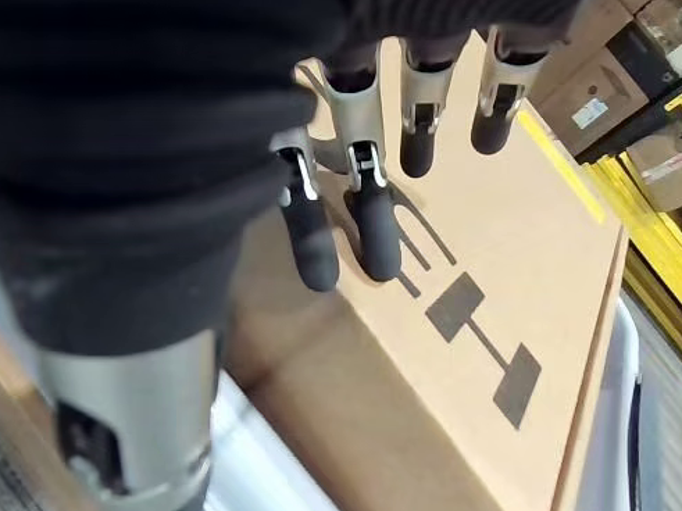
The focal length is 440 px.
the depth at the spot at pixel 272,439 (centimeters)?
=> Around 14.6 centimeters.
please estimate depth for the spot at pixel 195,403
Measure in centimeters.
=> Around 6.9 centimeters.
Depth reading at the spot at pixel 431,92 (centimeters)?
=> Around 14.2 centimeters.
